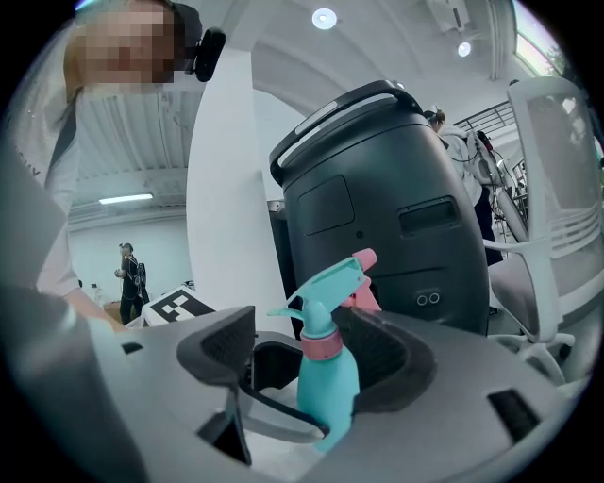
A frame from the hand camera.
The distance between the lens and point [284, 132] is 76.2 in.
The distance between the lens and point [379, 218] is 10.7 in.
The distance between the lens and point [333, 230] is 13.4 in.
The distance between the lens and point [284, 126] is 77.3 in.
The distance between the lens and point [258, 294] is 14.8 in.
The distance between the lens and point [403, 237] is 9.7 in.
